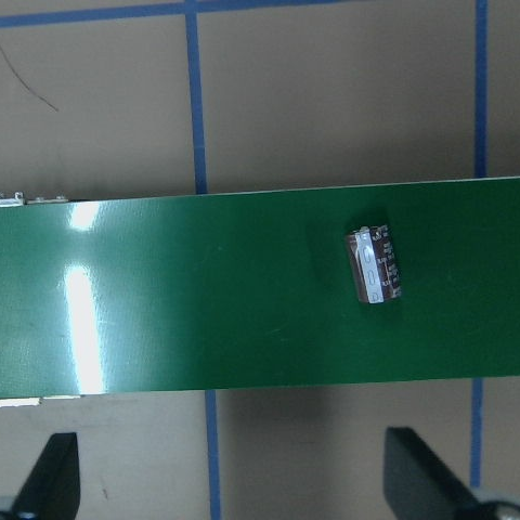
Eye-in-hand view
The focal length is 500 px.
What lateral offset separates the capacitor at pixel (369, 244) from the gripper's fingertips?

Probably 118 mm to the right.

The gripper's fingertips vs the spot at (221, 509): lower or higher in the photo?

The gripper's fingertips are higher in the photo.

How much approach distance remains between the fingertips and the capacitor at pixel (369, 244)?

Something like 205 mm.

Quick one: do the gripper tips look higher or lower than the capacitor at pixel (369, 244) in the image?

In the image, the gripper tips appear lower than the capacitor at pixel (369, 244).

